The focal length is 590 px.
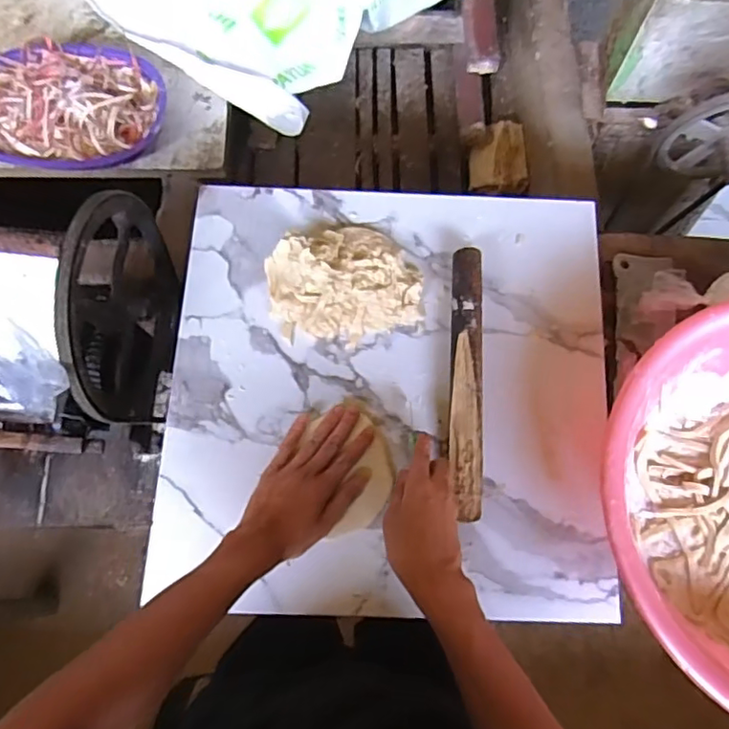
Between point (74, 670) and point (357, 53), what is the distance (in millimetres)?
1238

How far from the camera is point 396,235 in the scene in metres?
0.723

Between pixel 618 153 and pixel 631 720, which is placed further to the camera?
pixel 631 720

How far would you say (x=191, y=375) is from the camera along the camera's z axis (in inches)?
26.85

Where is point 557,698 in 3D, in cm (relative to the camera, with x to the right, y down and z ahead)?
(47.6, 82.2, 139.7)

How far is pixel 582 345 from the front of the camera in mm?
676

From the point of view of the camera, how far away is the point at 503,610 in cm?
60.2

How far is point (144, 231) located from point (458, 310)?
40.7 centimetres

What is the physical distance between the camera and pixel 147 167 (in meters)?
1.010

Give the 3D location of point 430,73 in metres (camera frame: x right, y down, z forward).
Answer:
(0.144, -0.621, 1.263)

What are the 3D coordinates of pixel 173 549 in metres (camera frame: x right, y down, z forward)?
(-0.195, 0.192, 0.625)

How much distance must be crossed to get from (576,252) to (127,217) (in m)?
0.529

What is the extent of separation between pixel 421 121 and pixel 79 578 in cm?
126.0

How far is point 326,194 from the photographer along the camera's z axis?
0.747 meters

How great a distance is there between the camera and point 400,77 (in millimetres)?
1267

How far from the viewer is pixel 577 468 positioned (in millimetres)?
645

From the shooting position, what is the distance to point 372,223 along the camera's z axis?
73.2 cm

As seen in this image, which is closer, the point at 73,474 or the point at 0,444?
the point at 0,444

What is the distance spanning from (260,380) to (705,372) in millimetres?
508

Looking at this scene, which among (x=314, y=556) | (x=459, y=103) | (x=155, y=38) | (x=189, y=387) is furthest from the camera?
(x=459, y=103)

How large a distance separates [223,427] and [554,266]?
43.1cm

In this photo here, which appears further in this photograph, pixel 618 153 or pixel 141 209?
pixel 618 153

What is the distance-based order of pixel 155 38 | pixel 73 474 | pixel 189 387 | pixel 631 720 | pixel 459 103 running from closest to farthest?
pixel 189 387 → pixel 73 474 → pixel 155 38 → pixel 459 103 → pixel 631 720
